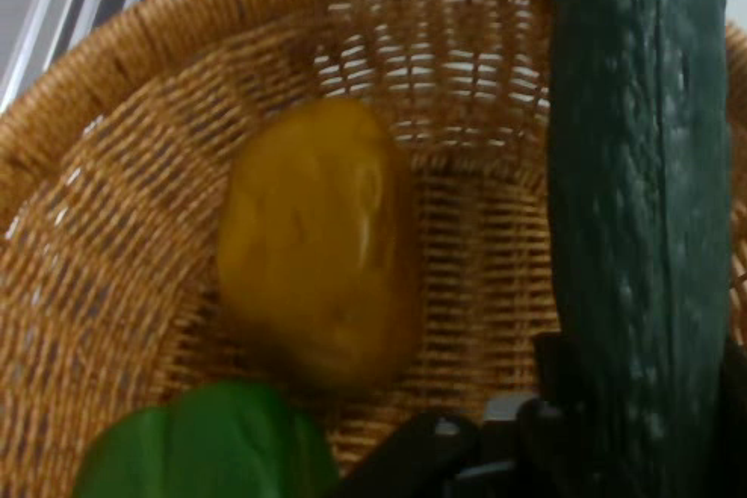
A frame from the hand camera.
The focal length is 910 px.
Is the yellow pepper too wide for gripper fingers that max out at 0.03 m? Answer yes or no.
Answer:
yes
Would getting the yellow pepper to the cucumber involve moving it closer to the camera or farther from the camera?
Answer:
closer
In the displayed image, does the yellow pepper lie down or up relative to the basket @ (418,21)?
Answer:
down
